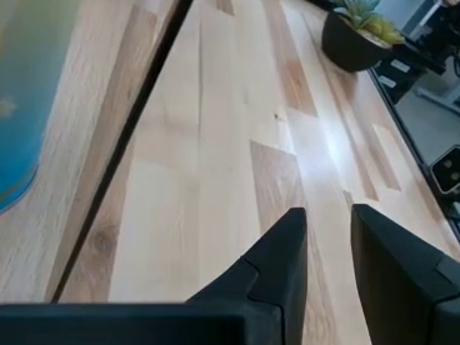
Move the pot at (351, 50), not the camera: which way, horizontally, gets it centred in the image?

left

If the gripper fingers can only open to 1 inch, is the pot at (351, 50) narrow enough to fit between them? Answer yes or no.

no

